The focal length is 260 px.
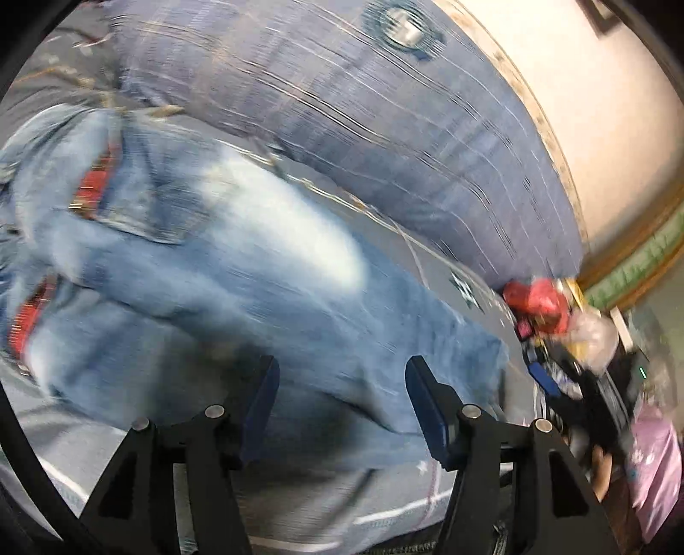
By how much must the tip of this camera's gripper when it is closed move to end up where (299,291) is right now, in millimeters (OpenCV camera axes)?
(-26, -36, 35)

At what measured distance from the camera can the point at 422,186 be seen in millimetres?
475

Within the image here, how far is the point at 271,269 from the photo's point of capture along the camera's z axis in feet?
0.531

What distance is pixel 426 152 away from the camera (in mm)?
429

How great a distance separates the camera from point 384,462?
0.664 feet

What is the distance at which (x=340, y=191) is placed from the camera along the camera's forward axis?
44.6 cm

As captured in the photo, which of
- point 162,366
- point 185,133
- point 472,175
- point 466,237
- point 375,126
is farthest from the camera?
point 466,237

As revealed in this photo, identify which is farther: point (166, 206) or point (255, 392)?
point (166, 206)

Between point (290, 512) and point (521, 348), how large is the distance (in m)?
0.709

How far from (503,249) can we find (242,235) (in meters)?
0.736

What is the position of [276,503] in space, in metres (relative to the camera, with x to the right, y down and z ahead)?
(-0.046, 0.150, 0.138)

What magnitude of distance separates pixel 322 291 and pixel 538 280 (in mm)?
828

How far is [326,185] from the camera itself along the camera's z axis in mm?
424

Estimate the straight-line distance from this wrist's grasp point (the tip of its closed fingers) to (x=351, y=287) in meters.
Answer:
0.070

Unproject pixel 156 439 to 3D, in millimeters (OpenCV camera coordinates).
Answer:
(-57, 45, 56)

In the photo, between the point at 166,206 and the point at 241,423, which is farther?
the point at 166,206

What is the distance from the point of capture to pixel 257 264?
0.159 meters

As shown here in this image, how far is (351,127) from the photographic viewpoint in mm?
373

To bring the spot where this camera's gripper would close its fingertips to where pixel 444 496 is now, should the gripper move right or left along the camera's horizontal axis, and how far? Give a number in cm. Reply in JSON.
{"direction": "right", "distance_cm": 12.1}

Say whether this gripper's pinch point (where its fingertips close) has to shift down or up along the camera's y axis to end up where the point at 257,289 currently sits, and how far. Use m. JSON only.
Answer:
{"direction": "up", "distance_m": 0.037}

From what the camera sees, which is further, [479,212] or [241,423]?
[479,212]

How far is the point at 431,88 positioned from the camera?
34.9 centimetres

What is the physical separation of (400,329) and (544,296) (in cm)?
72.8

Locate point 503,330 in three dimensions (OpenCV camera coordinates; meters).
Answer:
(0.409, 0.095, 0.566)

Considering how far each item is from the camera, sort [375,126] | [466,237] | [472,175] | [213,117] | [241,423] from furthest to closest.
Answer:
[466,237], [472,175], [375,126], [213,117], [241,423]

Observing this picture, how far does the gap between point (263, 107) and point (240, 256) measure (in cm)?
31.2
